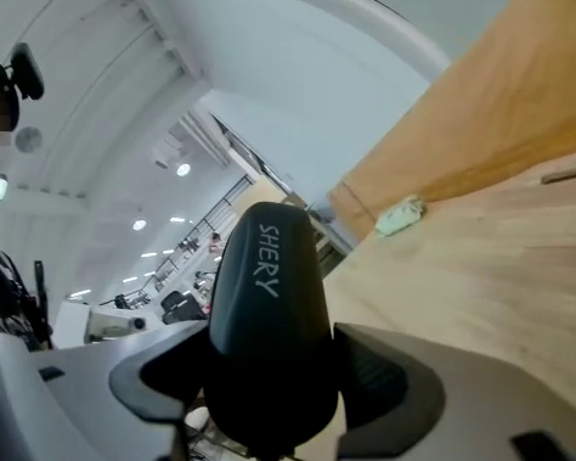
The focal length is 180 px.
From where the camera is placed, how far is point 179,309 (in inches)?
69.83

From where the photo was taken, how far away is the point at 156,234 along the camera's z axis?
13.324ft

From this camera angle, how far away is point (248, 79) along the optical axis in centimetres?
101.5

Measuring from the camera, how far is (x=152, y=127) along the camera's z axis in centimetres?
140.2

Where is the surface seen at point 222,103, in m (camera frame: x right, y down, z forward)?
(-0.724, -1.474, 1.786)

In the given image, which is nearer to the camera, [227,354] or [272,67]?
[227,354]

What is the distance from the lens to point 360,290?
48.7 centimetres

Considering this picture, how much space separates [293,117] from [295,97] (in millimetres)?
193

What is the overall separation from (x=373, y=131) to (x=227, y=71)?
120.4 centimetres

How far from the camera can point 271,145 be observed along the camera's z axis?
1812mm

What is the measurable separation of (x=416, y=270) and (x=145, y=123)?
7.644ft

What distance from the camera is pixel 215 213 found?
179.34 inches

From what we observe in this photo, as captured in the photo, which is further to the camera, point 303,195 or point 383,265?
point 303,195

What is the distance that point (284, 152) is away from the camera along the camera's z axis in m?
1.680

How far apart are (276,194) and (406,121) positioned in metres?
2.974

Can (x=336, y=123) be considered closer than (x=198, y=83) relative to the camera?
Yes

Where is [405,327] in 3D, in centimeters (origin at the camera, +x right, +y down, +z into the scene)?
(20.6, 16.6, 26.9)

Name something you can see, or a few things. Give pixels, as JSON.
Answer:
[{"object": "case", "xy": [266, 292]}]
